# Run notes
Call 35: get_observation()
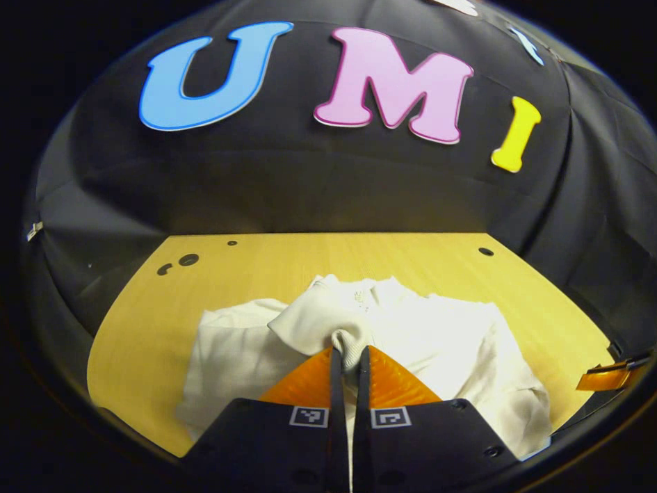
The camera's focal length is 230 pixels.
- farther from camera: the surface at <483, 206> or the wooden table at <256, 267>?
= surface at <483, 206>
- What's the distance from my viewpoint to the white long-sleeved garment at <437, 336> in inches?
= 10.1
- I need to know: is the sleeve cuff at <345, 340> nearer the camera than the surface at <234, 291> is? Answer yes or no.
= yes
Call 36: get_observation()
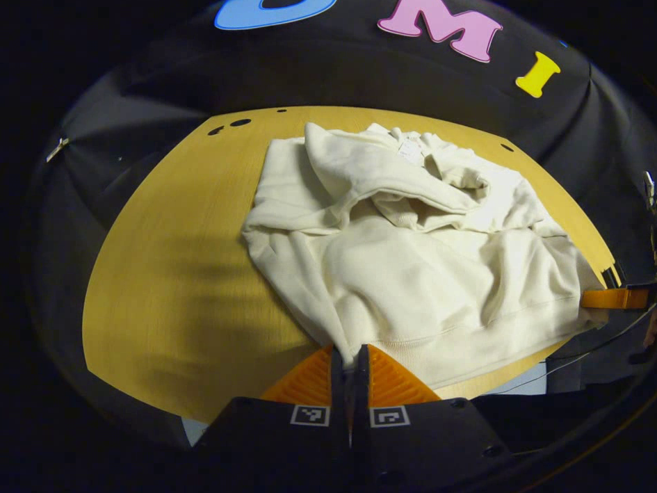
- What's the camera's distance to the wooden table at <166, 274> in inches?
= 7.9
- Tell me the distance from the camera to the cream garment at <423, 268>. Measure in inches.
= 7.4
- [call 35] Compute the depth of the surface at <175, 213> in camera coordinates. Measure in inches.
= 19.8
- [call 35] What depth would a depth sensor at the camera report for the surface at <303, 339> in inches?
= 6.0
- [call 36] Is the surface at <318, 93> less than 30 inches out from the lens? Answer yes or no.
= yes
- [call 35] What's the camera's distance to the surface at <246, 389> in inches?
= 7.2
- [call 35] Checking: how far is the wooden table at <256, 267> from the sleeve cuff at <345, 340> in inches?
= 14.7
